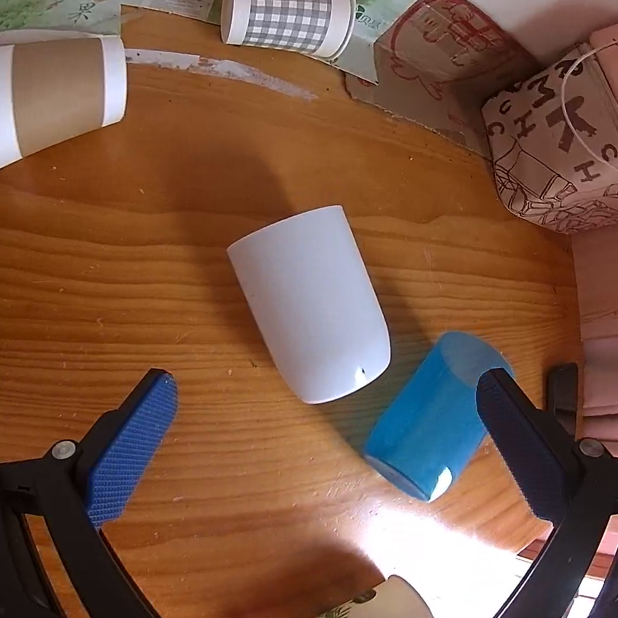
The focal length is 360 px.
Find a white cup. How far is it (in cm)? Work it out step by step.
Position in the image: (311, 302)
Endpoints: (280, 220), (350, 393)
Size in the image = √((350 − 280)² + (393 − 220)²) = 187 px
Real size ≈ 8.8 cm
Distance from the camera = focal length × real size / size in the image = 360 × 8.8 / 187 = 16.9 cm
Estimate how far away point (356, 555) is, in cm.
19.6
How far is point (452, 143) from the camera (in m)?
0.321
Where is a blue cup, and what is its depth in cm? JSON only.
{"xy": [430, 419], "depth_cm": 18.7}
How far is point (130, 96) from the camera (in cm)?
18.5
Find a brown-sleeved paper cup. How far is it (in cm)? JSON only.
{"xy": [50, 92], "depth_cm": 11.8}
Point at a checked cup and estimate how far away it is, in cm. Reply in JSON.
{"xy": [288, 17], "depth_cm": 19.4}
